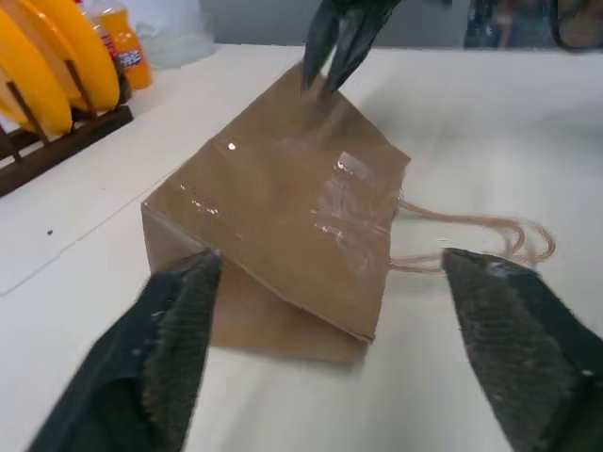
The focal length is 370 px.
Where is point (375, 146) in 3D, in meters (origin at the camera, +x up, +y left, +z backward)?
(0.065, -0.057, -0.288)

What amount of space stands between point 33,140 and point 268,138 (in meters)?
0.448

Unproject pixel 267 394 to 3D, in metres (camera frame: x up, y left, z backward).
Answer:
(-0.082, 0.018, -0.185)

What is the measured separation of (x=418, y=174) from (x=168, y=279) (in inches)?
10.92

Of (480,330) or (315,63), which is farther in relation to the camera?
(315,63)

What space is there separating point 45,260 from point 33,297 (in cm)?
4.1

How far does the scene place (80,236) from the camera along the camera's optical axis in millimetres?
321

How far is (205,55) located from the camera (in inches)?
28.15

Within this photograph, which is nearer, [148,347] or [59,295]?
[148,347]

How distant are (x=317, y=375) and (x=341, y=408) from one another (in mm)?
21

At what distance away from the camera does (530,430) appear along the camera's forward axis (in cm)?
6.7

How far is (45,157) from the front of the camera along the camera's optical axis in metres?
0.429

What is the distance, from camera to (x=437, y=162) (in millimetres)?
330

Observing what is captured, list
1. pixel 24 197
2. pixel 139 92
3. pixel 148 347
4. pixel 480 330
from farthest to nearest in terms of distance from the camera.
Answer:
pixel 139 92 → pixel 24 197 → pixel 480 330 → pixel 148 347

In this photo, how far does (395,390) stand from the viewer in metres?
0.177

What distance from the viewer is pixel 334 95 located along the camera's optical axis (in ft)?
0.873

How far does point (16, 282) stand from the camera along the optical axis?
0.943ft

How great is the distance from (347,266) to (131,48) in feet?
1.879

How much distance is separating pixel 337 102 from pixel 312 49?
4.3cm

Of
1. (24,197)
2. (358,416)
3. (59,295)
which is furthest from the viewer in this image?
(24,197)

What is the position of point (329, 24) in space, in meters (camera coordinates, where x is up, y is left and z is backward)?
(0.130, -0.017, -0.233)

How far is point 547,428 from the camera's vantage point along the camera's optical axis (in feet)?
0.209

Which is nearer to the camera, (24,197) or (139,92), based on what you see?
(24,197)
